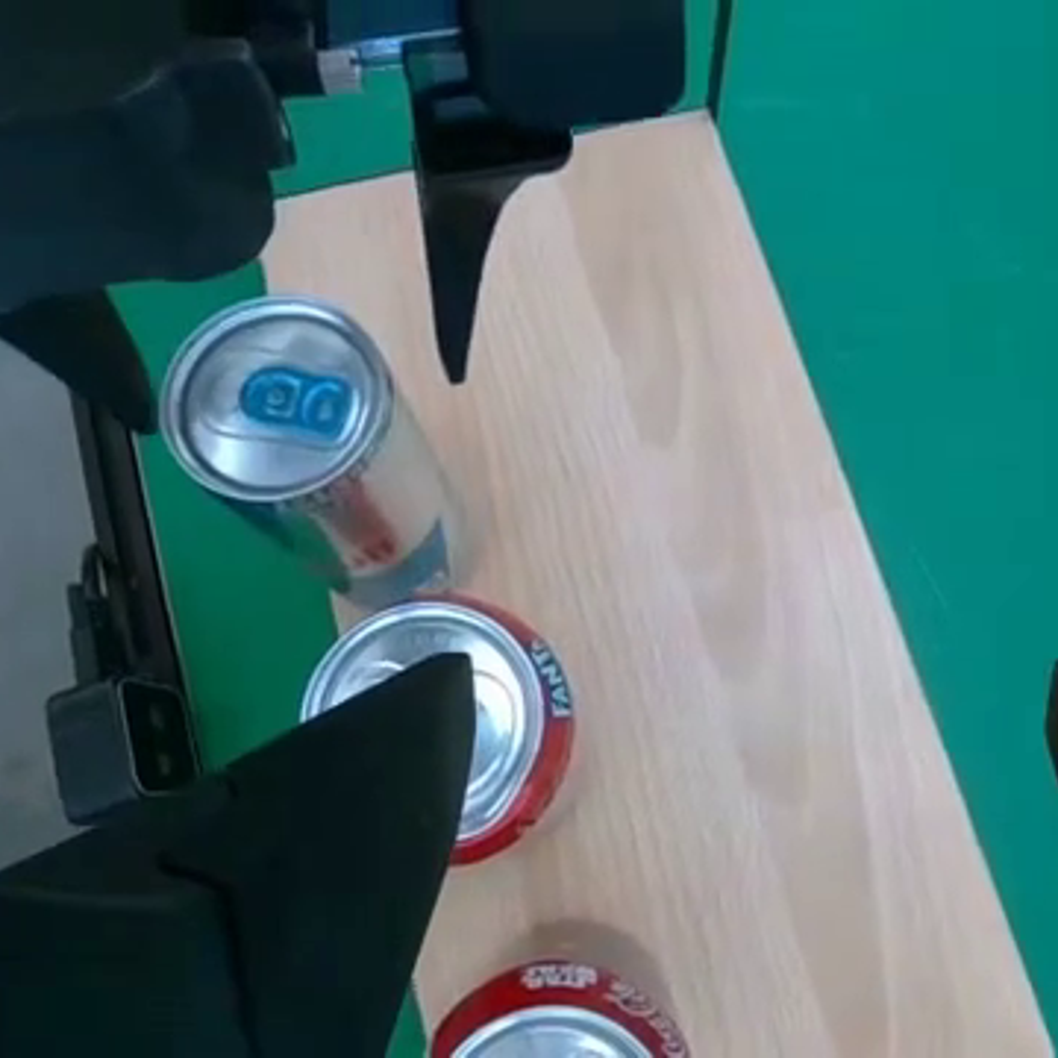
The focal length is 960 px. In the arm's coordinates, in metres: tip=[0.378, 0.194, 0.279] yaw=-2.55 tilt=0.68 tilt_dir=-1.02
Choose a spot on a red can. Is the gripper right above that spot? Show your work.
Red can: pixel (553, 1012)
Where the gripper would land: (681, 801)
Error right in the picture ≈ -0.033 m
Error up in the picture ≈ -0.051 m
Picture right, in the arm's axes = (cos(yaw), sin(yaw)) = (cos(-2.55), sin(-2.55)) = (-0.830, -0.558)
Picture up, in the arm's axes = (-sin(yaw), cos(yaw)) = (0.558, -0.830)
Move = error right · picture right + error up · picture up = -0.033 · (-0.830, -0.558) + (-0.051) · (0.558, -0.830) = (-0.001, 0.061) m
Target = tip + move = (0.378, 0.194) + (-0.001, 0.061) = (0.377, 0.255) m
Distance to move = √((-0.001)² + 0.061²) = 0.061 m
Lined up (within 0.02 m)? 0.061 ≥ 0.02, so no
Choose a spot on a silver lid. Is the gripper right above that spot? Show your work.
Silver lid: pixel (277, 383)
Where the gripper would land: (681, 801)
Error right in the picture ≈ -0.101 m
Error up in the picture ≈ 0.087 m
Picture right, in the arm's axes = (cos(yaw), sin(yaw)) = (cos(-2.55), sin(-2.55)) = (-0.830, -0.558)
Picture up, in the arm's axes = (-sin(yaw), cos(yaw)) = (0.558, -0.830)
Move = error right · picture right + error up · picture up = -0.101 · (-0.830, -0.558) + 0.087 · (0.558, -0.830) = (0.132, -0.016) m
Target = tip + move = (0.378, 0.194) + (0.132, -0.016) = (0.510, 0.178) m
Distance to move = √(0.132² + (-0.016)²) = 0.133 m
Lined up (within 0.02 m)? 0.133 ≥ 0.02, so no
